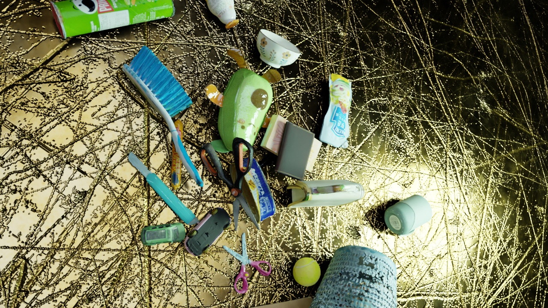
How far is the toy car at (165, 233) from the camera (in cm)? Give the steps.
Edges: (140, 236), (185, 231)
Actual span ~ 9.4 cm
Span in pixels = sqrt((185 - 140)**2 + (236 - 231)**2) = 45 px
Focal length ~ 390 px
Distance = focal length * actual span / span in pixels = 390 * 9.4 / 45 = 81.5 cm
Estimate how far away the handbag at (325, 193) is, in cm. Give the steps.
Edges: (291, 194), (364, 192)
Actual span ~ 17.1 cm
Span in pixels = sqrt((364 - 291)**2 + (194 - 192)**2) = 73 px
Distance = focal length * actual span / span in pixels = 390 * 17.1 / 73 = 91.4 cm
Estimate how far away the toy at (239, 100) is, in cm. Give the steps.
Edges: (231, 48), (231, 151)
Actual span ~ 23.7 cm
Span in pixels = 151 - 48 = 103 px
Distance = focal length * actual span / span in pixels = 390 * 23.7 / 103 = 89.7 cm
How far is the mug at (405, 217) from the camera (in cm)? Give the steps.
Edges: (388, 228), (428, 201)
Actual span ~ 13.0 cm
Span in pixels = sqrt((428 - 388)**2 + (228 - 201)**2) = 48 px
Distance = focal length * actual span / span in pixels = 390 * 13.0 / 48 = 105.6 cm
